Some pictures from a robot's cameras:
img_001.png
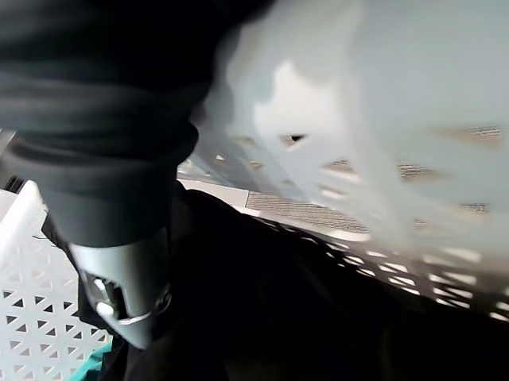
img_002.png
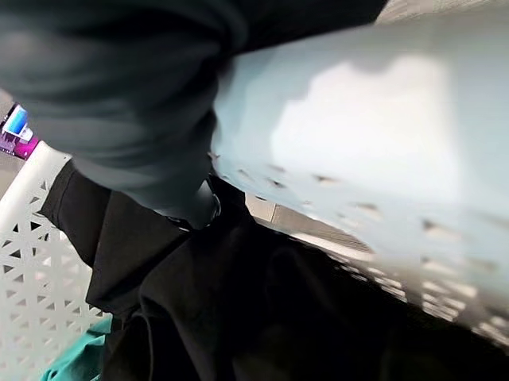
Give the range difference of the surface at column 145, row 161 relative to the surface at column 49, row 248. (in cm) -10.4 cm
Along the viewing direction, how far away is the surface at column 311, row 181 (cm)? 6.0 cm
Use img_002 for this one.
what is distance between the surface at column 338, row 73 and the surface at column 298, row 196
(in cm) 3.3 cm
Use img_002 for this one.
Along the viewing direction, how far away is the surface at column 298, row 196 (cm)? 7.0 cm
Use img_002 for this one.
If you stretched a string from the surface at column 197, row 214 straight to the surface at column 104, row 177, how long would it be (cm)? 3.7 cm
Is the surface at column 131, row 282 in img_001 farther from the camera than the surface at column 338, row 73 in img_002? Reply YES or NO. YES
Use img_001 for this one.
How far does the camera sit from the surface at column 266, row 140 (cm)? 6.4 cm
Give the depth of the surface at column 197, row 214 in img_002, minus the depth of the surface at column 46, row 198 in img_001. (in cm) 3.0 cm
